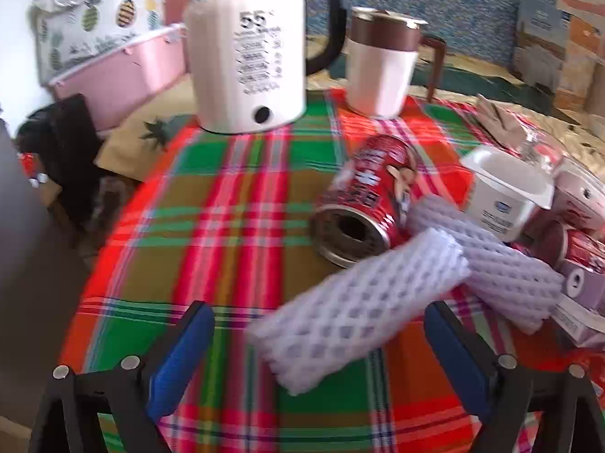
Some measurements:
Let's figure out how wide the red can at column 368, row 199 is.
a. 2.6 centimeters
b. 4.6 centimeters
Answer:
b
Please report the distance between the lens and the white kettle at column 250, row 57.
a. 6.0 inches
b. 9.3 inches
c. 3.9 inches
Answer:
b
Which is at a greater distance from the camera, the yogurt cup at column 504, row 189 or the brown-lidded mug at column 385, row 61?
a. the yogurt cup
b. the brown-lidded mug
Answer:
b
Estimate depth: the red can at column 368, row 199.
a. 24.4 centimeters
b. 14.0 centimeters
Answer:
b
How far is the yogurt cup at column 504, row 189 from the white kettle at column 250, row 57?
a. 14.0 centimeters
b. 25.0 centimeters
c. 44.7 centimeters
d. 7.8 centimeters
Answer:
b
